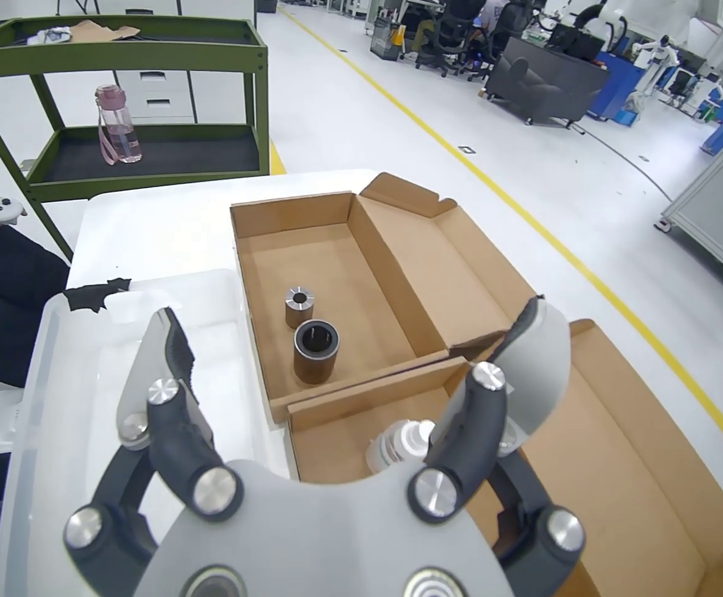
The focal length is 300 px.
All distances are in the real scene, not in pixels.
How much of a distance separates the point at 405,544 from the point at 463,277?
0.49 m

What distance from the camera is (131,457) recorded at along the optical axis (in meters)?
0.07

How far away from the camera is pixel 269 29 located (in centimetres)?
333.8

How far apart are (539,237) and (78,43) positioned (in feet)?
6.33

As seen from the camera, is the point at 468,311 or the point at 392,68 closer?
the point at 468,311

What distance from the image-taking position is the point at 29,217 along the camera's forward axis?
3.542 ft

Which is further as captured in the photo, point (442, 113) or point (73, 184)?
point (442, 113)

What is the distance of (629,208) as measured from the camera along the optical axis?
2.06 metres

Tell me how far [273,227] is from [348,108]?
87.18 inches

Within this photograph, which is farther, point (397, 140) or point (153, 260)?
point (397, 140)

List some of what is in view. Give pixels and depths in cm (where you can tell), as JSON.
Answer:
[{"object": "small silver cylinder", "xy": [299, 305], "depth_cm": 37.0}, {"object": "clear plastic bin", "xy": [35, 376]}, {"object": "green cart", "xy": [109, 98], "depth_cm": 71.1}, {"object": "black sleeve", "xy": [316, 348]}]

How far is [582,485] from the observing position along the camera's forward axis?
301 millimetres

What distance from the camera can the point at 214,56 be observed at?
57.8 centimetres

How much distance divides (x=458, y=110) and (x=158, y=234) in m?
2.97

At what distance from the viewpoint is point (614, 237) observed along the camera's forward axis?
70.13 inches

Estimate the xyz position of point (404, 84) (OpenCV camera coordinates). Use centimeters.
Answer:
(42.1, -213.3, 280.8)

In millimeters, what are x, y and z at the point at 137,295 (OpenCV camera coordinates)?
(-250, -4, 305)

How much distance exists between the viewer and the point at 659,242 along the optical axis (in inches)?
73.00
